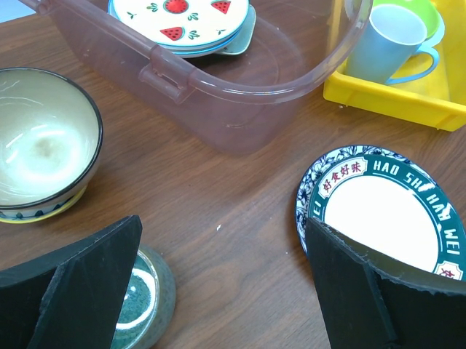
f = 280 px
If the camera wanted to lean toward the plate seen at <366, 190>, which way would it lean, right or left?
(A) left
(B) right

B

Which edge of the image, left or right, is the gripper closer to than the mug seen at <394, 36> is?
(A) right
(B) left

B

